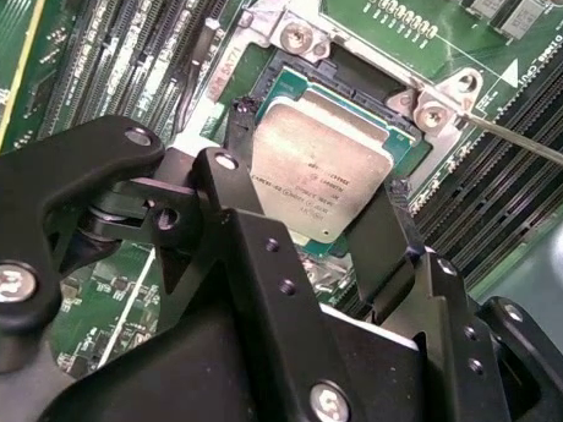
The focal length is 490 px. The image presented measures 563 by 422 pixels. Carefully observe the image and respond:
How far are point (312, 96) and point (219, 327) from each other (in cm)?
8.1

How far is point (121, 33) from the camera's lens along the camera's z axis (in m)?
0.130

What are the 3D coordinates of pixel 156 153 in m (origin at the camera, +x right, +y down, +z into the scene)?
(-0.028, -0.013, 0.106)

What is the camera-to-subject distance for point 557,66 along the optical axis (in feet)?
0.439

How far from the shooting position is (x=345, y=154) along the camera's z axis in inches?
5.55

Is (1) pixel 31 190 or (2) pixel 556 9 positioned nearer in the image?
(1) pixel 31 190

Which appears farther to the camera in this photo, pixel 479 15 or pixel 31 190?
pixel 479 15

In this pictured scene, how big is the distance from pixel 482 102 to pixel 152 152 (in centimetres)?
9.9

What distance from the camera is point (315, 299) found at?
0.081 metres

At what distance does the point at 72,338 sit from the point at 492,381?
0.170 metres

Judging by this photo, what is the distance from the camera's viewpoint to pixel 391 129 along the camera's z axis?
0.142 m

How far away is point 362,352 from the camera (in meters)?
0.086

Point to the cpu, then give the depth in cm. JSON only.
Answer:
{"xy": [321, 175], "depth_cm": 14.5}

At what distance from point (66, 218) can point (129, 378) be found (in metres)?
0.039

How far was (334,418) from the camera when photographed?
0.063 m

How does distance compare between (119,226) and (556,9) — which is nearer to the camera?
(119,226)

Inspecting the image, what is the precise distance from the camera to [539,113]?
0.471 feet

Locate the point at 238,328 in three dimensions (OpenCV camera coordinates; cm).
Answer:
(-0.7, 1.8, 7.7)
